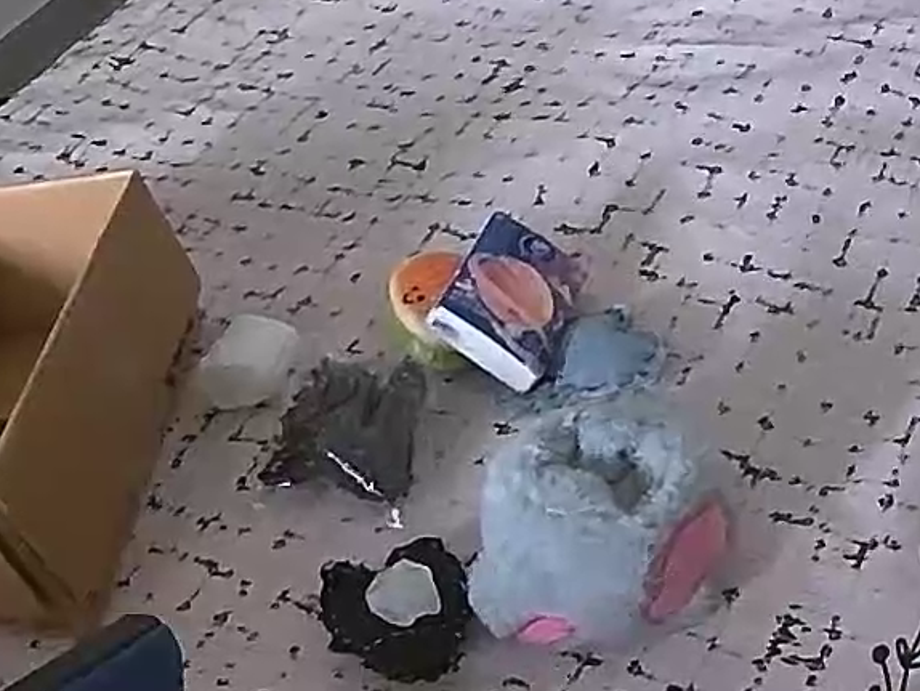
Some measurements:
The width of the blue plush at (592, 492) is 8.4cm.
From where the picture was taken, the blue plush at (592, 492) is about 39.3cm away.
